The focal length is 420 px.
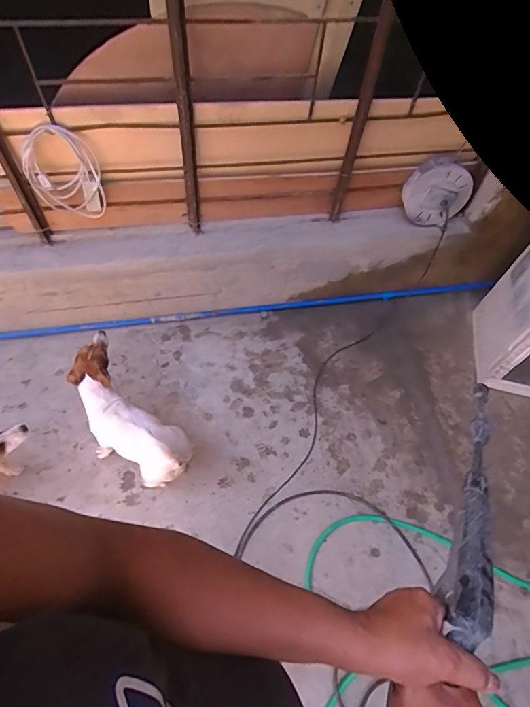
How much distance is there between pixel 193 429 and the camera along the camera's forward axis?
158.5 centimetres

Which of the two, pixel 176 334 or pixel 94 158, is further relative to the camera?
pixel 176 334

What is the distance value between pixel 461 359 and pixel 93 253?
150.0 cm

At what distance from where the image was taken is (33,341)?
1698mm

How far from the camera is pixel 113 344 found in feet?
5.780

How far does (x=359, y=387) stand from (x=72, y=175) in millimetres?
1244

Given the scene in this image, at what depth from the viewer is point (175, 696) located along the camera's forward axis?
24.8 cm

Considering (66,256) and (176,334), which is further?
(176,334)

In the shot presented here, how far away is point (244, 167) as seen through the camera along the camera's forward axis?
1358mm

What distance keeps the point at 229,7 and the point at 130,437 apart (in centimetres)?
118.4

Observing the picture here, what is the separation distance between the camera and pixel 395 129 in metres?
1.308

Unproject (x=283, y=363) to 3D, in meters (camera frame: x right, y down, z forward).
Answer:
(0.074, 0.040, 1.733)

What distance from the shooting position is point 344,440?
157.7 centimetres

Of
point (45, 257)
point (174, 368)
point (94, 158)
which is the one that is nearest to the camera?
point (94, 158)

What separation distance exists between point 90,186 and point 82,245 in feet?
0.787

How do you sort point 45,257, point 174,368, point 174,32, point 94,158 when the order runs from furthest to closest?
point 174,368 → point 45,257 → point 94,158 → point 174,32

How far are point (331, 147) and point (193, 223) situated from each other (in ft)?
1.727

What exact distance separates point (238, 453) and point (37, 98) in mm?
1217

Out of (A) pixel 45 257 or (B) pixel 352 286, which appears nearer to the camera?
(A) pixel 45 257

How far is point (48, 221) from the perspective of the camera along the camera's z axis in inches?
56.01

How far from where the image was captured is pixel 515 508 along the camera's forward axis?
4.942ft

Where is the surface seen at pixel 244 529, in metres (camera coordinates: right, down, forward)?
(-0.069, 0.587, 1.403)

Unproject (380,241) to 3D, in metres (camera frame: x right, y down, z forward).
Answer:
(0.443, -0.430, 1.624)
